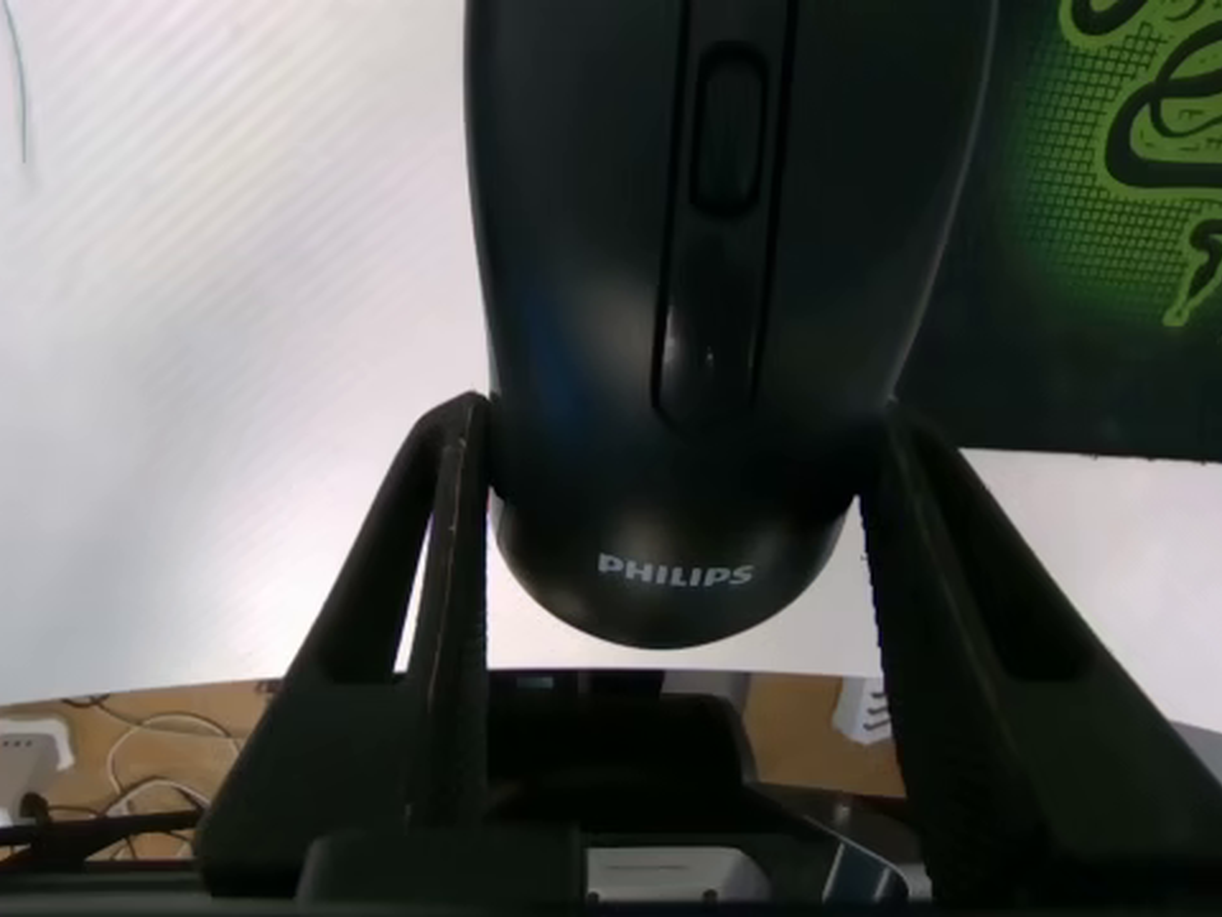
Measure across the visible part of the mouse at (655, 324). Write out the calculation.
Real span: about 5.2 cm
Edge pixels: (487, 324), (917, 324)
Span in the image = 917 - 487 = 430 px
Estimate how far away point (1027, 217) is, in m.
0.268
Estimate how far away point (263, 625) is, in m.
0.303
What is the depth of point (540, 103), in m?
0.085
